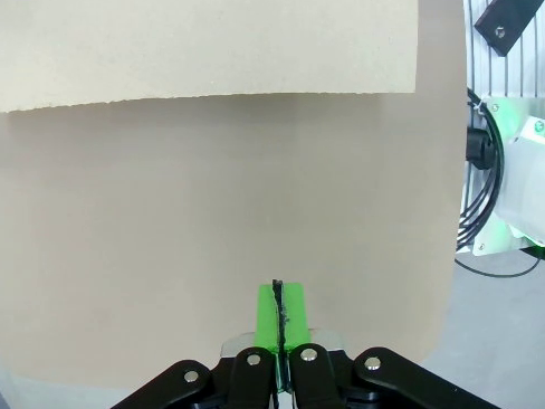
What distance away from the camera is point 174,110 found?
348mm

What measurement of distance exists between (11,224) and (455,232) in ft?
1.59

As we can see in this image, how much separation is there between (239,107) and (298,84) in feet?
0.46

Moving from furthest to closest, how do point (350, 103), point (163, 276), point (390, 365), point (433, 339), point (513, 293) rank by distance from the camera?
1. point (513, 293)
2. point (433, 339)
3. point (163, 276)
4. point (350, 103)
5. point (390, 365)

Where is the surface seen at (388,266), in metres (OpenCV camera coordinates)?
(0.124, 0.066, 0.418)

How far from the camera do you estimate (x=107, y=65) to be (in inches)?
8.28

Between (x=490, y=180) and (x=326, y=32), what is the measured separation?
39.5 centimetres

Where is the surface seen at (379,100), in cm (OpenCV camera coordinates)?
(9.9, -9.5, 35.4)

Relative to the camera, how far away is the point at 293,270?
413 mm

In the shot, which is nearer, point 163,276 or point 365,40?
point 365,40

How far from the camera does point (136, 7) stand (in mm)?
201

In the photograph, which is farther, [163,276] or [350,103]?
[163,276]

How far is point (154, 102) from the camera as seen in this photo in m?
0.35

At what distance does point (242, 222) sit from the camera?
15.38 inches

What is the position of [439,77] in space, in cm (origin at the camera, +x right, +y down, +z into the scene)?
(16.0, -11.8, 34.8)

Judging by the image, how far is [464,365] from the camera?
147.5cm

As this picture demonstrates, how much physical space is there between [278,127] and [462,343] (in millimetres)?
1444

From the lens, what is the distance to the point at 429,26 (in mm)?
330

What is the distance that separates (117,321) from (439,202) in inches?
14.80

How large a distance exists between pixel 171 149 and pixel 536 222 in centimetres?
44.1

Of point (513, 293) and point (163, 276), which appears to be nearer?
point (163, 276)

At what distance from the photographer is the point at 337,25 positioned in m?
0.21

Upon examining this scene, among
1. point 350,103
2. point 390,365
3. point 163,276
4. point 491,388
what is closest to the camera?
point 390,365
